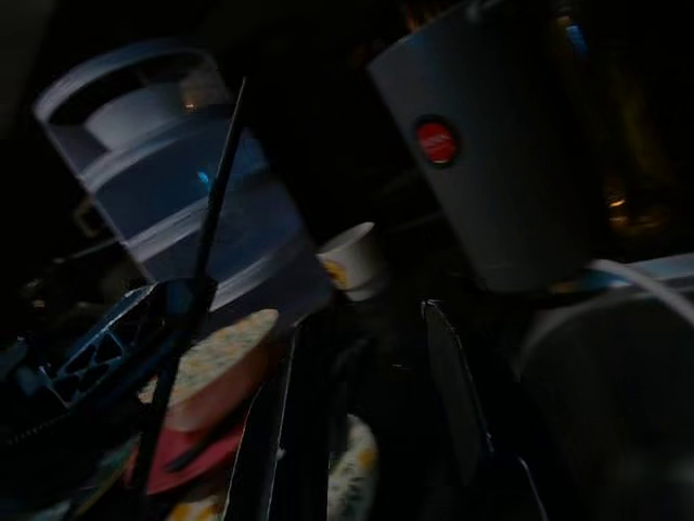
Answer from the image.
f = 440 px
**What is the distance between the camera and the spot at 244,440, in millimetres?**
72 mm

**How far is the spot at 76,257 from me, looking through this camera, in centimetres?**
85.3 cm

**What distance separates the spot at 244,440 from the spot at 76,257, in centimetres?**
93.1 cm

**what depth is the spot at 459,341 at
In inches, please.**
3.4 in

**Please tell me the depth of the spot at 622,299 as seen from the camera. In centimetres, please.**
35.4 cm

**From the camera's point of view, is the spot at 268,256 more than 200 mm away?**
yes

